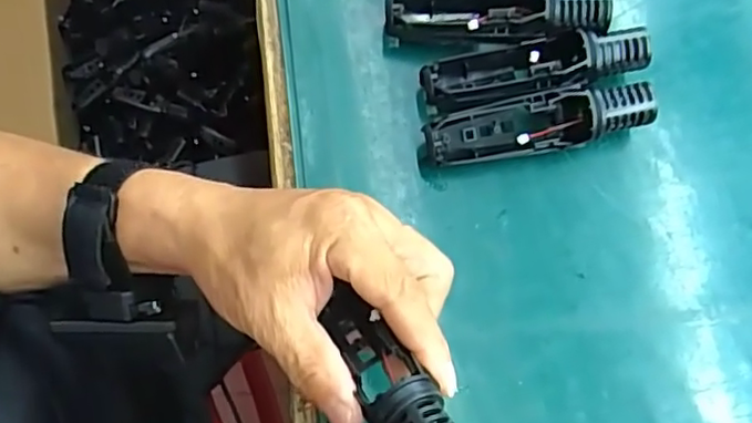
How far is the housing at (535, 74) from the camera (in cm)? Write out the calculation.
Endpoints: (421, 91), (649, 42)
Actual size ≈ 12.9 cm
Size in pixels = sqrt((649 - 421)^2 + (91 - 42)^2) = 233 px
Focal length ≈ 680 px
Distance = focal length * actual size / size in pixels = 680 * 12.9 / 233 = 37.6 cm
